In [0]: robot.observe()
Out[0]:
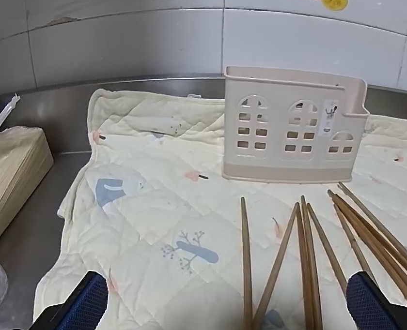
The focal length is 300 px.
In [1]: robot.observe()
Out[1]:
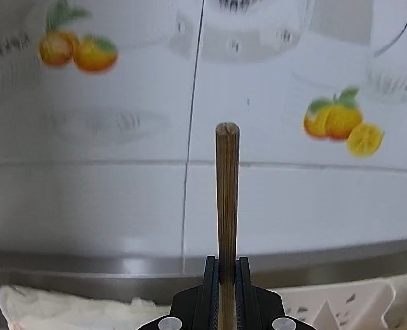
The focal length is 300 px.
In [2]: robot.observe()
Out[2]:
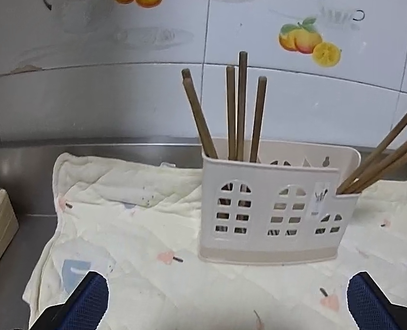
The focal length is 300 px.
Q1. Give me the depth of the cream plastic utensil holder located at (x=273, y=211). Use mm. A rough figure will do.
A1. around 327 mm

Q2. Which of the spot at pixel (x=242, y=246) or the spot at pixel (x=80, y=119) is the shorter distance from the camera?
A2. the spot at pixel (x=242, y=246)

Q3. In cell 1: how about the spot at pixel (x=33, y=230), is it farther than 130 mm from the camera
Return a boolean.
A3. true

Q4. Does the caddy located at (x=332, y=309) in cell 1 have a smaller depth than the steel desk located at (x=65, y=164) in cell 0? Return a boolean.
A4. true

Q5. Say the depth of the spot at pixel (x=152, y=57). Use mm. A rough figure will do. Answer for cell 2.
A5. around 384 mm

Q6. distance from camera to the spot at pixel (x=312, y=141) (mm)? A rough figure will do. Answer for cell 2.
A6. around 453 mm

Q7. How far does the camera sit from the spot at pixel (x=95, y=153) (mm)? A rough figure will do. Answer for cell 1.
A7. around 245 mm

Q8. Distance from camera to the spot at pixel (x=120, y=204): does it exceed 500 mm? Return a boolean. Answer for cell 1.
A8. false

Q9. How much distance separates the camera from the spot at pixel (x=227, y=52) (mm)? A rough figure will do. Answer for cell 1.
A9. around 222 mm

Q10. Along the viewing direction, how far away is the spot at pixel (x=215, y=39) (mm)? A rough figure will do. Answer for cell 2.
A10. around 378 mm

